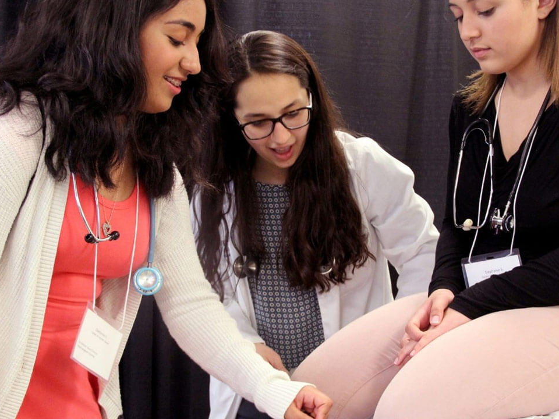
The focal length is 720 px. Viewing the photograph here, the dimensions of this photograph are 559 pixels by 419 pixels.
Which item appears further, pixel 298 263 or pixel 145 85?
pixel 298 263

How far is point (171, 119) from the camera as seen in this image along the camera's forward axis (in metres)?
1.40

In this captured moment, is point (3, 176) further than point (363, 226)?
No

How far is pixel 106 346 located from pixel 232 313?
0.65 metres

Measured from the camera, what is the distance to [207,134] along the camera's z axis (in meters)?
1.77

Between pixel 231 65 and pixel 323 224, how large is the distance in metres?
0.44

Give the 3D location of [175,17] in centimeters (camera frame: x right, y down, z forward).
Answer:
(-18, -33, 124)

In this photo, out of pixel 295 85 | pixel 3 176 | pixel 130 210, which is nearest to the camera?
pixel 3 176

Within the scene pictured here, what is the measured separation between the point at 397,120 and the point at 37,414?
156 centimetres

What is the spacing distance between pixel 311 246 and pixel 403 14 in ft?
3.35

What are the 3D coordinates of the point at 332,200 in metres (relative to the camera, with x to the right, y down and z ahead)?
(0.13, -0.02, 1.78)

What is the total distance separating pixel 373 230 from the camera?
1887 millimetres

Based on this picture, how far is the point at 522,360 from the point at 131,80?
0.80 metres

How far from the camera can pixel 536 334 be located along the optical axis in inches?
46.9

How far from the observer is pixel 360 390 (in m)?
1.39

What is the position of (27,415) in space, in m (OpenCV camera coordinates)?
(-0.43, 0.35, 1.22)

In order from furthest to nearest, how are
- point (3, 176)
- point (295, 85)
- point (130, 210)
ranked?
point (295, 85)
point (130, 210)
point (3, 176)

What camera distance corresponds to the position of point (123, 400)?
2.25 meters

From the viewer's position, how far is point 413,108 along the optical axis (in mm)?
2451

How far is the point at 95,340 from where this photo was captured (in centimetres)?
122

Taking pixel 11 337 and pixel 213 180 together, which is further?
pixel 213 180

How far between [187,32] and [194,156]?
0.29 m

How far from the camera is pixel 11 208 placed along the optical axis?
112cm
